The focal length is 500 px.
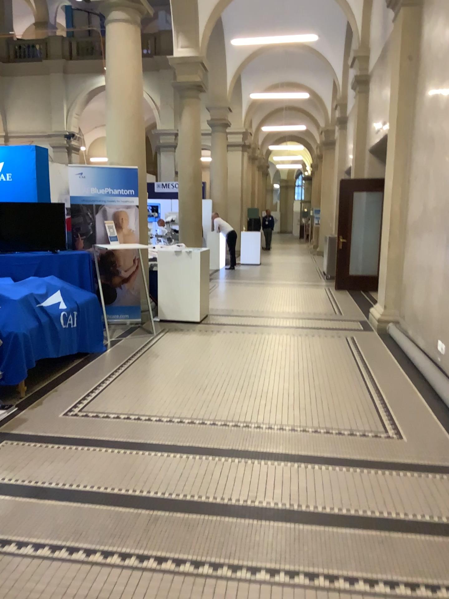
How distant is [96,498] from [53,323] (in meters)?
2.10

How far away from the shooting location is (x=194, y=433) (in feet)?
11.1

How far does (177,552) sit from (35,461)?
3.97 ft

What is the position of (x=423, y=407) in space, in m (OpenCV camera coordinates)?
(1.59, 0.91, 3.94)

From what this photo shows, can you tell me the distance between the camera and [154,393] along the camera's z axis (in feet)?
13.6

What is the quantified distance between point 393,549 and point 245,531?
67 cm

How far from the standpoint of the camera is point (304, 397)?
408cm

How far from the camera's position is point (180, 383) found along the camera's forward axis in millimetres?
4383

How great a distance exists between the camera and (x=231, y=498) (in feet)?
8.61

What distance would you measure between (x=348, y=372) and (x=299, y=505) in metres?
2.33

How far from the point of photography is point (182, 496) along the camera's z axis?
8.65 feet

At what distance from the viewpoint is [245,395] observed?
13.5 feet

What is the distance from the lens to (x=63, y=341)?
4.47m

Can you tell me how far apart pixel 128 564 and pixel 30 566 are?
407 millimetres

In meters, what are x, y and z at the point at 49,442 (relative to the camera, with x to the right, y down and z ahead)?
(-1.12, 0.96, 3.19)

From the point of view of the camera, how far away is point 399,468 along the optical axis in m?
2.96

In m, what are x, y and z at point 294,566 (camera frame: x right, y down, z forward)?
(0.30, 1.16, 2.10)
